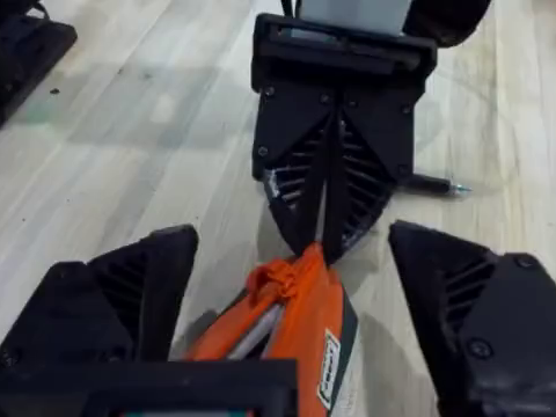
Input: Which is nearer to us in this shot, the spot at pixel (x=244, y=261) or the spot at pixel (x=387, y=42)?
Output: the spot at pixel (x=387, y=42)
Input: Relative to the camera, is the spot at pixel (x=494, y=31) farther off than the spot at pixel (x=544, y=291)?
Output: yes
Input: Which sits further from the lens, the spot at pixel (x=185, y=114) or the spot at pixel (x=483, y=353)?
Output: the spot at pixel (x=185, y=114)
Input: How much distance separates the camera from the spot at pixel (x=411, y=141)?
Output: roughly 8.9 inches
